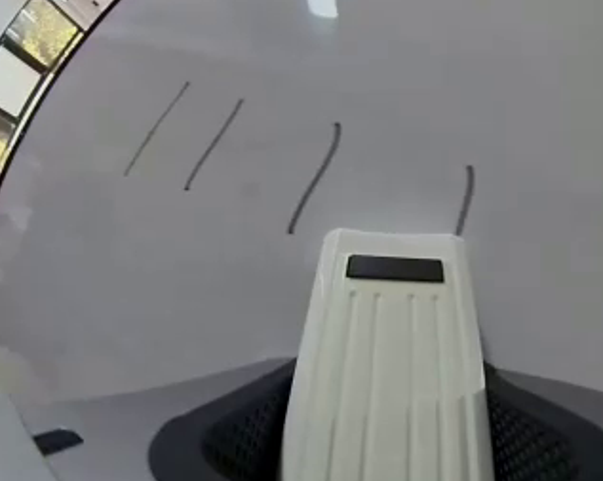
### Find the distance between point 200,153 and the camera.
About 167 millimeters

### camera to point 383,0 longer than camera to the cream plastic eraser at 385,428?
Yes

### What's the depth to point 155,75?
About 209 millimeters

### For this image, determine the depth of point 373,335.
About 89 millimeters

